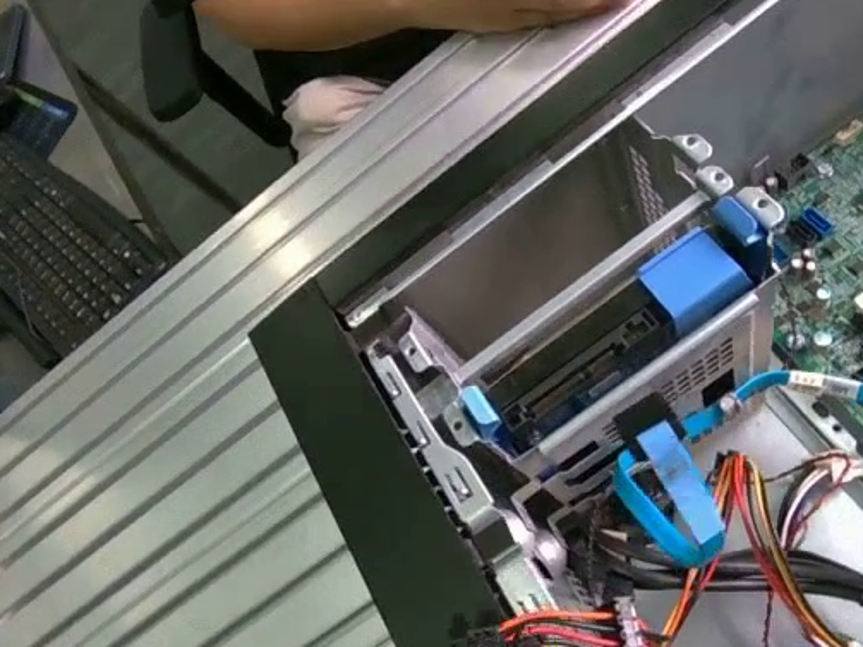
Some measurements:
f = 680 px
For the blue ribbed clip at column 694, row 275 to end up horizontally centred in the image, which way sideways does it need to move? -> Left
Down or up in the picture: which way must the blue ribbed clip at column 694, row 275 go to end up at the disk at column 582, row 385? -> Down
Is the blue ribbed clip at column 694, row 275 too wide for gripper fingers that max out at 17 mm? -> Yes
